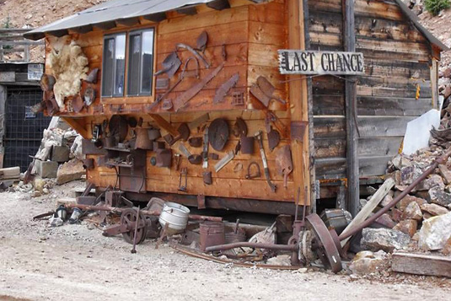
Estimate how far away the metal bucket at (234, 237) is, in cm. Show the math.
Edges: (225, 237), (245, 235)
Actual size ~ 33.0 cm
Apparent size = sqrt((245 - 225)**2 + (237 - 235)**2) = 20 px
Focal length ~ 670 px
Distance = focal length * actual size / apparent size = 670 * 33.0 / 20 = 1105.5 cm
